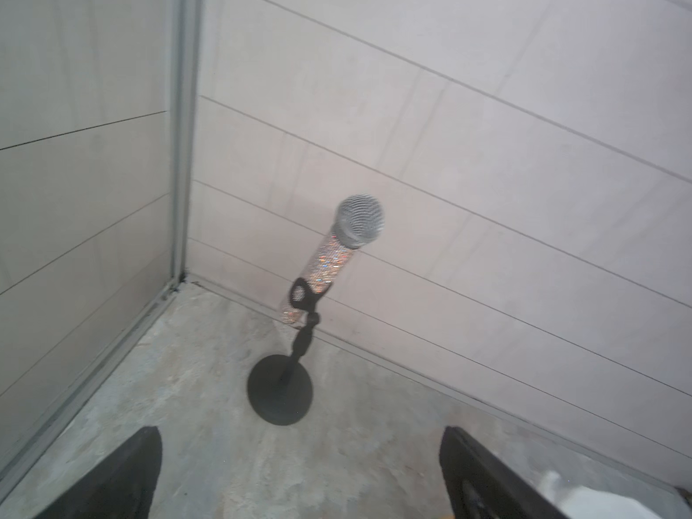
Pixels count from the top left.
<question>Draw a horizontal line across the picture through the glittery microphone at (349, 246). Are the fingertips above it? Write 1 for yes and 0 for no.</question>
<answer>0</answer>
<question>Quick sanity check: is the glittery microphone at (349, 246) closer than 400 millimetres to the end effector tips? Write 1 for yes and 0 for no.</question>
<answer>1</answer>
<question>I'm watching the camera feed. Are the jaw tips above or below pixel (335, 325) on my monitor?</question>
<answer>below</answer>
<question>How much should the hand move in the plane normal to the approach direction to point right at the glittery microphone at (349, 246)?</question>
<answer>50 millimetres right, then 46 millimetres down</answer>
